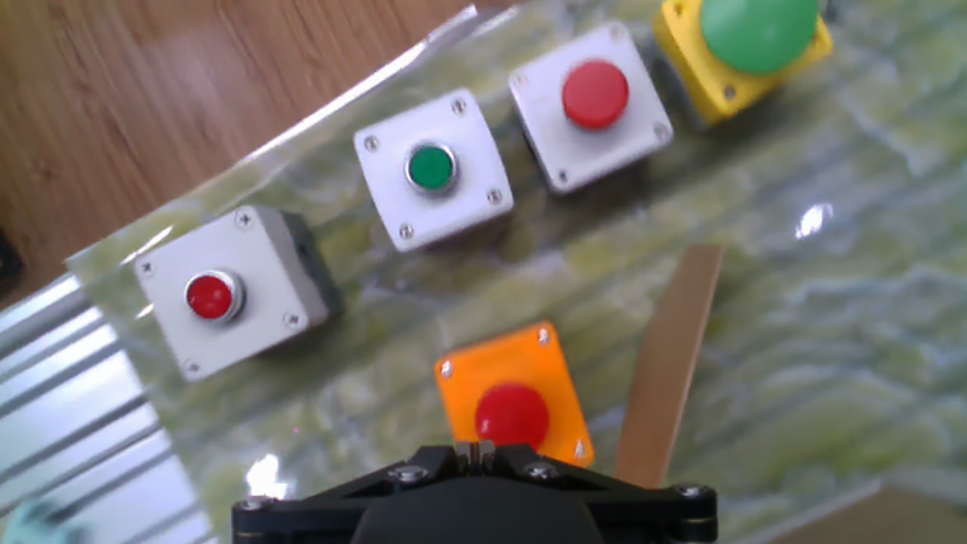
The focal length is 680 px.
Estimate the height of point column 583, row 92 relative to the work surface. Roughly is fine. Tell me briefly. Point column 583, row 92 is 96 millimetres above the work surface.
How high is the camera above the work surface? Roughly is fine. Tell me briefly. The camera is 445 millimetres above the work surface.
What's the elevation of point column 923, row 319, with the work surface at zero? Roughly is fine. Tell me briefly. Point column 923, row 319 is 0 millimetres above the work surface.
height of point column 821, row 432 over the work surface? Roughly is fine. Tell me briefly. Relative to the work surface, the height of point column 821, row 432 is 0 millimetres.
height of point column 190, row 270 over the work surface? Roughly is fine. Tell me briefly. Measured up from the work surface, point column 190, row 270 is at 83 millimetres.
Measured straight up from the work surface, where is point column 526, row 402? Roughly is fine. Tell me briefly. Point column 526, row 402 is 85 millimetres above the work surface.
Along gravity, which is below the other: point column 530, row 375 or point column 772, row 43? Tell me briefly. The one that's lower is point column 530, row 375.
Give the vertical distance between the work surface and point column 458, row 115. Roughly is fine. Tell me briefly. Measured up from the work surface, point column 458, row 115 is at 74 millimetres.
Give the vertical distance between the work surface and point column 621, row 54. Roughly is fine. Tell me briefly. Measured up from the work surface, point column 621, row 54 is at 69 millimetres.
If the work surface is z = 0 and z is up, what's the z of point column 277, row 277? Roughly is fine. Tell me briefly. Measured up from the work surface, point column 277, row 277 is at 82 millimetres.
